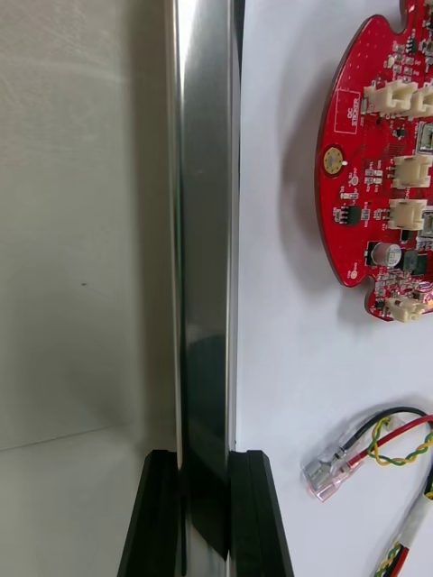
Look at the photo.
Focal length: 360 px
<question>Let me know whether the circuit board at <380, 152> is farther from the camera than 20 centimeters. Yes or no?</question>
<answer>No</answer>
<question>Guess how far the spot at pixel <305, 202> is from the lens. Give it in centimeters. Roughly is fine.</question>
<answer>Approximately 12 centimeters</answer>
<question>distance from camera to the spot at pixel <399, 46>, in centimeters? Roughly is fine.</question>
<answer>Approximately 11 centimeters</answer>
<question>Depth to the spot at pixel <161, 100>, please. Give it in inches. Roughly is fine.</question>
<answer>Approximately 3 inches</answer>
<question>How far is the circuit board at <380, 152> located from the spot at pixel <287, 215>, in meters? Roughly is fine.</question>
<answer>Approximately 0.03 meters</answer>
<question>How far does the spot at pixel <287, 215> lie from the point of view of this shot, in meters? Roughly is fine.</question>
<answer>Approximately 0.12 meters</answer>
